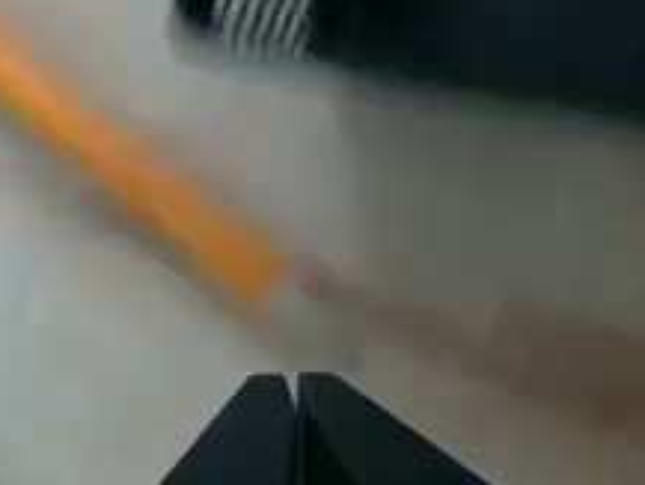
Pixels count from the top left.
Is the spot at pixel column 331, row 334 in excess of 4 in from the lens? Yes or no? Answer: yes
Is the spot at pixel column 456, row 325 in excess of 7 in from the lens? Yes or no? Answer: no
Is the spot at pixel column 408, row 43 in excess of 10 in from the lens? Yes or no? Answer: no
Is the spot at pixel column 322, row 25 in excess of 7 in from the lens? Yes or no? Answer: no
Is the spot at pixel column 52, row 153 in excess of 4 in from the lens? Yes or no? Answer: yes
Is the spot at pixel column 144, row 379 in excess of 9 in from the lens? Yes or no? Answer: no
